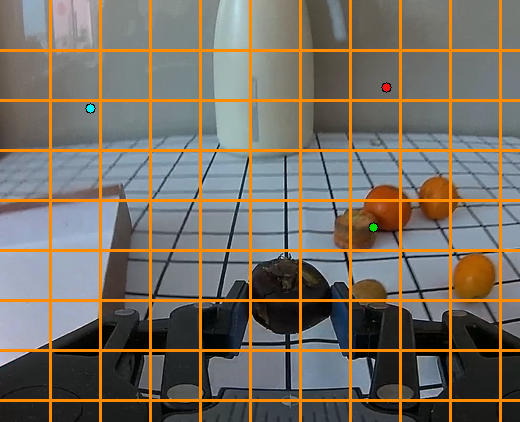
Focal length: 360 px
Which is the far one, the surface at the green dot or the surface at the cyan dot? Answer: the surface at the cyan dot
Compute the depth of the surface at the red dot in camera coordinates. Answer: approx. 51.4 cm
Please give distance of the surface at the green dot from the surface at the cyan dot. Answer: approx. 51.6 cm
